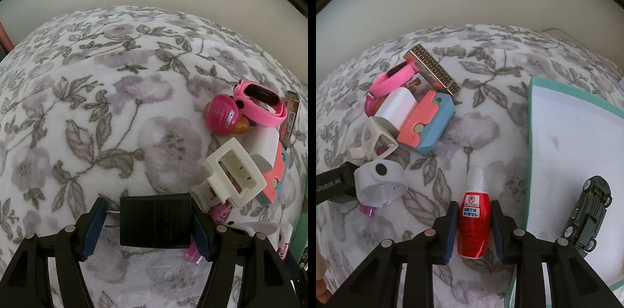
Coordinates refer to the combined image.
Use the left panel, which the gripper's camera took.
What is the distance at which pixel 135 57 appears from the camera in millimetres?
164

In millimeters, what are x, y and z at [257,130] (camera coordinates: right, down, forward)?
(95, -23, 108)

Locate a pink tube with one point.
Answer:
[194, 253]

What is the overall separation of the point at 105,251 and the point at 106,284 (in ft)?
0.131

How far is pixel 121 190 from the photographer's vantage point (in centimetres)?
12.2

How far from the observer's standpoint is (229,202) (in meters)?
0.104

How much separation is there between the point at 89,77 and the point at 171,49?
0.413ft

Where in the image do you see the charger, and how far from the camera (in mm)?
(156, 220), 92 mm

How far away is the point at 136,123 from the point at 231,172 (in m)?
0.102

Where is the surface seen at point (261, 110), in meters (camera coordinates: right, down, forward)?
(0.091, -0.038, 0.095)

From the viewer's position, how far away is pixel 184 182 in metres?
0.126

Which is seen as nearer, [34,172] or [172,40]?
[34,172]

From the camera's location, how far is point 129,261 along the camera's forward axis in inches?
4.08

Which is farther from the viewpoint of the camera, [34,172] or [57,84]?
[57,84]

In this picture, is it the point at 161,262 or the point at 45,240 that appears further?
the point at 161,262

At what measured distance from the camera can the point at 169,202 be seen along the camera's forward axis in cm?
9.5

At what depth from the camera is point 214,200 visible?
0.386 feet

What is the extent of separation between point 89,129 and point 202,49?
212 mm

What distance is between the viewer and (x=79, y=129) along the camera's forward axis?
136mm
